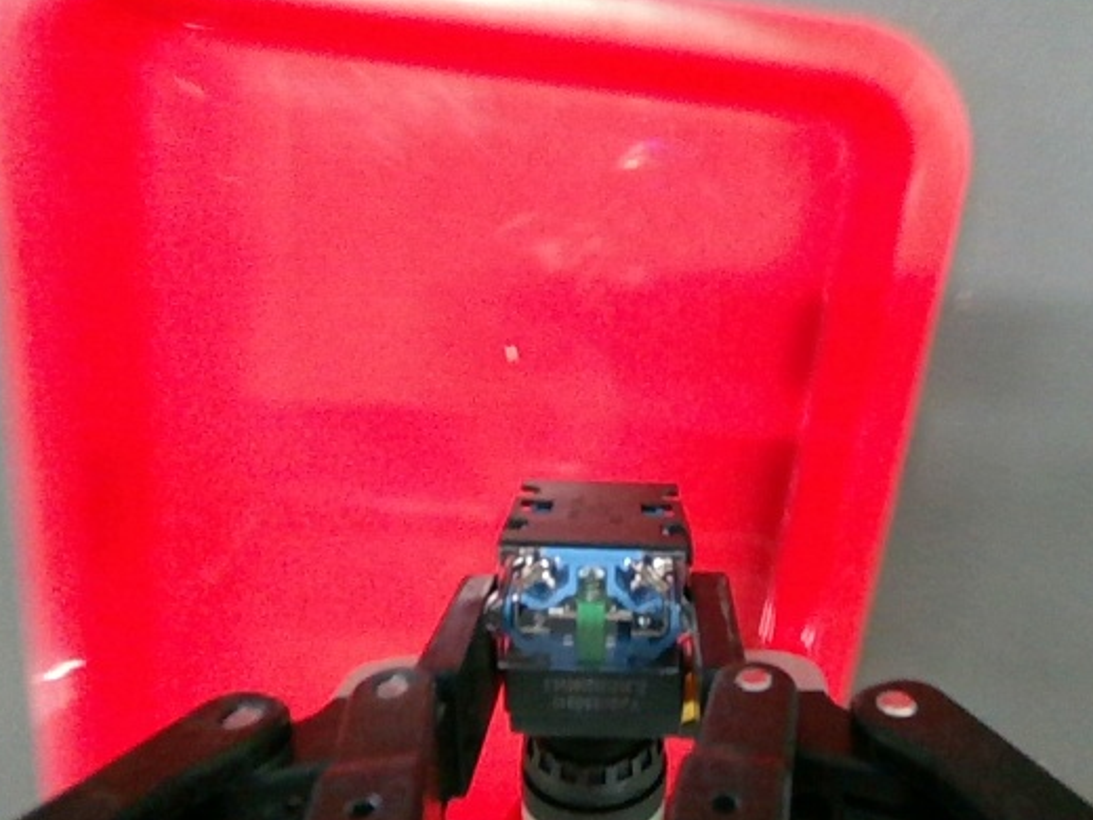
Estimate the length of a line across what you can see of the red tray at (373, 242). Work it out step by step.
Real size ≈ 27.4 cm
Edges: (7, 359), (943, 277)
Apparent size = sqrt((943 - 7)^2 + (359 - 277)^2) = 940 px
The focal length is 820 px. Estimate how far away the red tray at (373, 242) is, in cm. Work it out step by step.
Distance from the camera = focal length * real size / apparent size = 820 * 27.4 / 940 = 23.9 cm
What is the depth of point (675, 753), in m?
0.205
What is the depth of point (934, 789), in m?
0.095
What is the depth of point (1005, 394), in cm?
26.3
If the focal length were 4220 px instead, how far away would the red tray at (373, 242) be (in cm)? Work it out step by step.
Distance from the camera = focal length * real size / apparent size = 4220 * 27.4 / 940 = 123.0 cm
